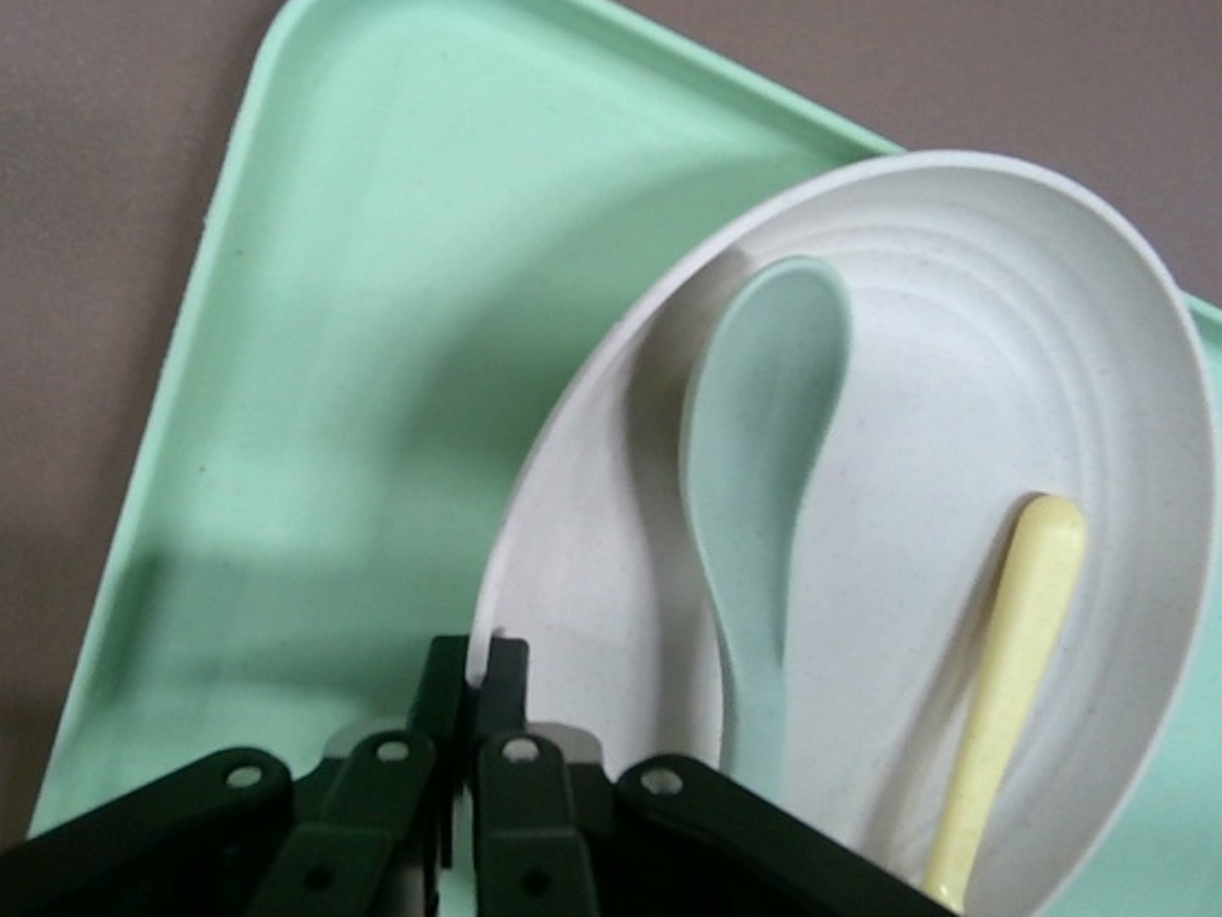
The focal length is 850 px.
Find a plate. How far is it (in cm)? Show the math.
Pixel: (1030, 356)
Edge pixels: (785, 744), (1015, 160)
Size in pixels = √((1015 − 785)² + (744 − 160)²) = 628 px
Real size ≈ 13.3 cm
Depth = focal length × real size / size in pixels = 850 × 13.3 / 628 = 18.0 cm
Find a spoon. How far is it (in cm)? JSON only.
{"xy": [771, 369], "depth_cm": 16.1}
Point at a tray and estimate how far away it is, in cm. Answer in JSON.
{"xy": [477, 150], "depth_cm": 16.1}
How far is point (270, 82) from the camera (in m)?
0.141
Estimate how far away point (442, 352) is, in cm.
16.6
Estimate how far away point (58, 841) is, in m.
0.100
